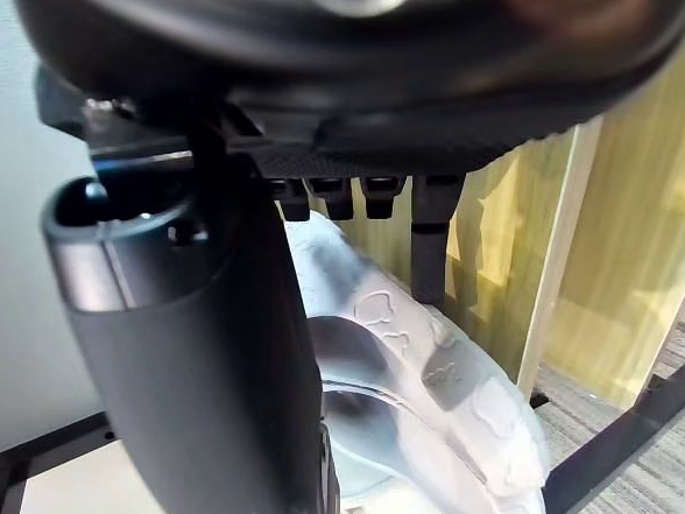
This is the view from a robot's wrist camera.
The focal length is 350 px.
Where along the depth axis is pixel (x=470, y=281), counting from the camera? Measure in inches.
6.5 in.
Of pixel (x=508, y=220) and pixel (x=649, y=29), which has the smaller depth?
Pixel (x=649, y=29).
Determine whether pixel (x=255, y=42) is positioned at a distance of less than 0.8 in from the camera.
No.
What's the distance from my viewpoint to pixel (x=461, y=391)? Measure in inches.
5.4 in.
